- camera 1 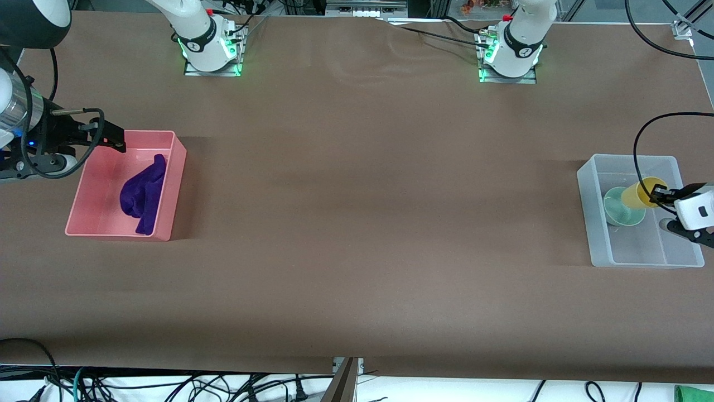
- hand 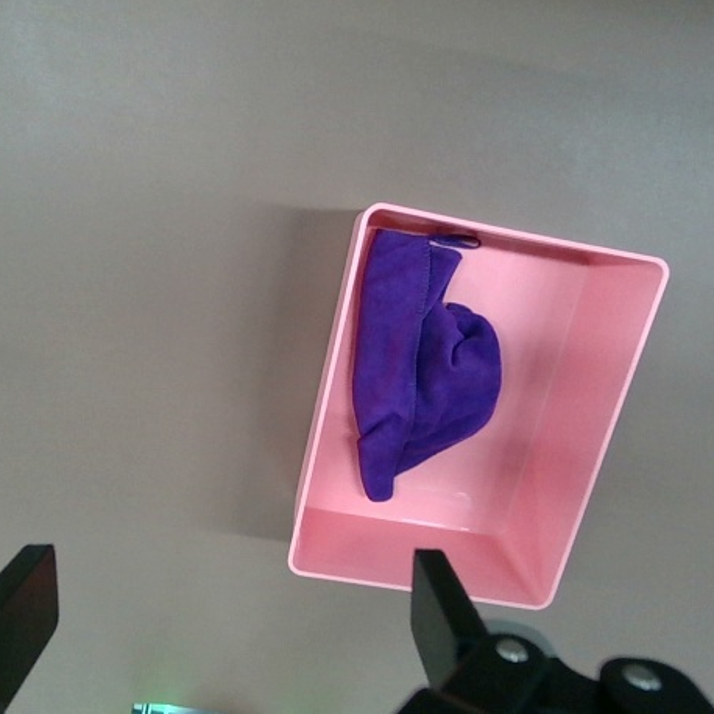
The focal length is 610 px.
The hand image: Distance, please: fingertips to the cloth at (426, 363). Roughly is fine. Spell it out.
forty centimetres
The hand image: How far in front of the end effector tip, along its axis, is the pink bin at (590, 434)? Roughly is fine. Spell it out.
thirty-four centimetres
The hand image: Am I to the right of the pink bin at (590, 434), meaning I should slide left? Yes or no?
no
